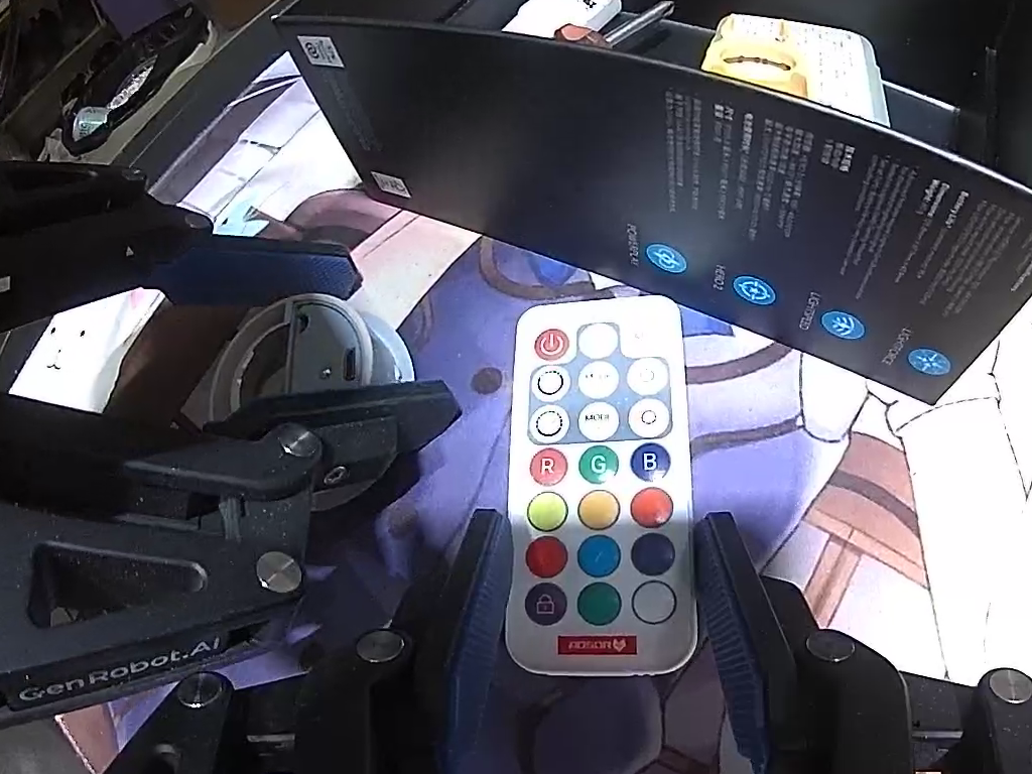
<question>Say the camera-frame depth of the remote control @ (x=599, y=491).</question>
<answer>5 in.</answer>
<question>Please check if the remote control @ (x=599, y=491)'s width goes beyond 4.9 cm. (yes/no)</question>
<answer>No.</answer>
